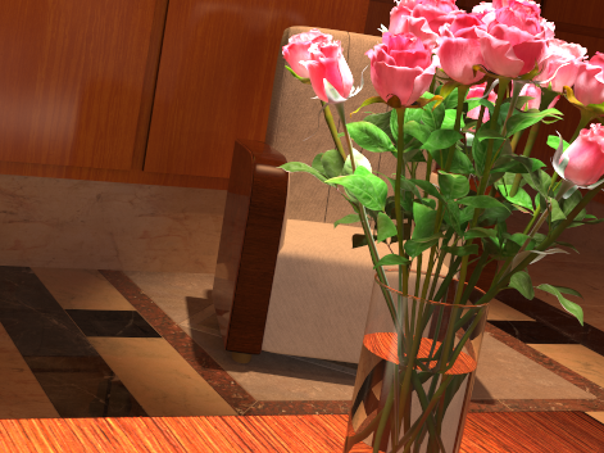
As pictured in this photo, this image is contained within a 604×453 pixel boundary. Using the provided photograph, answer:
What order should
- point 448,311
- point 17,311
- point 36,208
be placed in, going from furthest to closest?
point 36,208 → point 17,311 → point 448,311

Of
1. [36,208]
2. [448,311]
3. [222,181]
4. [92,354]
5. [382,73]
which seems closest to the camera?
[382,73]

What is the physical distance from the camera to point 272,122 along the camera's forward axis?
3.62 meters

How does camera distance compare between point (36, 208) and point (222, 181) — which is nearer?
point (36, 208)

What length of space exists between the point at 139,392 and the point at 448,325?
6.32ft

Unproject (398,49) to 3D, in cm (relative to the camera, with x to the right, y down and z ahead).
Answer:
(8, -15, 100)

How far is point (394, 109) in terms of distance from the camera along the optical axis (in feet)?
3.56

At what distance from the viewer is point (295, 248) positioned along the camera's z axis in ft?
10.7

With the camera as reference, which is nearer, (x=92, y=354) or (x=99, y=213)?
(x=92, y=354)

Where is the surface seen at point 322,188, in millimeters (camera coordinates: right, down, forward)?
(63, -122, 3608)

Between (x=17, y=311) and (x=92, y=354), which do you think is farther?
(x=17, y=311)

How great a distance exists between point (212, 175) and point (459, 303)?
2864 millimetres

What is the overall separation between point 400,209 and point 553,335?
316cm

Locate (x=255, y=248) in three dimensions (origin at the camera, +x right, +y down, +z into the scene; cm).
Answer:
(-13, 6, 321)

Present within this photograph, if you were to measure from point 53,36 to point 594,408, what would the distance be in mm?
2034

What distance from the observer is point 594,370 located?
391cm

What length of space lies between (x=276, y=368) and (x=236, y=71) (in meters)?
1.16

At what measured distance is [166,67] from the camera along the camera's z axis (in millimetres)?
3854

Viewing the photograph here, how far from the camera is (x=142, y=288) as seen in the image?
3.86 meters

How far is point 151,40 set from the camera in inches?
151

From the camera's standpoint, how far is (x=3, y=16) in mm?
3545

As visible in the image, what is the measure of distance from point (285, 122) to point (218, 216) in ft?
2.21

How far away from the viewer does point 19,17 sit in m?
3.57
